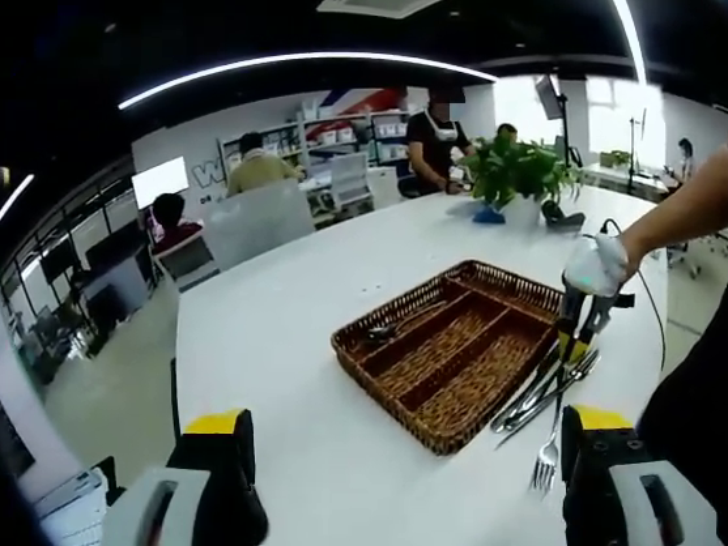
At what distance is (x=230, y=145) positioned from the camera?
433.5cm

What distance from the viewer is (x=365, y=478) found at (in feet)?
0.808

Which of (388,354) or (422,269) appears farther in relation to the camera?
(422,269)

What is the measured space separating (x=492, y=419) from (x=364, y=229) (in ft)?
2.841

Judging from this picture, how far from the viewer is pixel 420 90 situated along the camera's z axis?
5128mm

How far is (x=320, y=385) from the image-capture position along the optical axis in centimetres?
39.1

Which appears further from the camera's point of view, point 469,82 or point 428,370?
point 469,82

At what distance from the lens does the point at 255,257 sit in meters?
1.028

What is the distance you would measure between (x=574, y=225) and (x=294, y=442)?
932 millimetres

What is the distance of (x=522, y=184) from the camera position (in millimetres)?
701

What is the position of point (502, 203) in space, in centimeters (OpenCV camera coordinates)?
(43.0, -23.0, 77.7)

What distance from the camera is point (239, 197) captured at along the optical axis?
3.448 feet

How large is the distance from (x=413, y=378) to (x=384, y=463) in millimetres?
136

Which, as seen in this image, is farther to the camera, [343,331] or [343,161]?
[343,161]

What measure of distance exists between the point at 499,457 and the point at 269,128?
18.279ft

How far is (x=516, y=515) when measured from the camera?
0.528 feet

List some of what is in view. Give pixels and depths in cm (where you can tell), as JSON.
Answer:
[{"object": "potted plant", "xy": [518, 173], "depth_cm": 68.1}, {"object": "fork", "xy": [548, 461], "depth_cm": 20.1}, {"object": "tray", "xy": [456, 352]}, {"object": "table", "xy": [293, 327], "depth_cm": 54.9}]

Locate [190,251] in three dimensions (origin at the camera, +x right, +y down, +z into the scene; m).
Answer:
(-1.098, -0.156, 1.488)
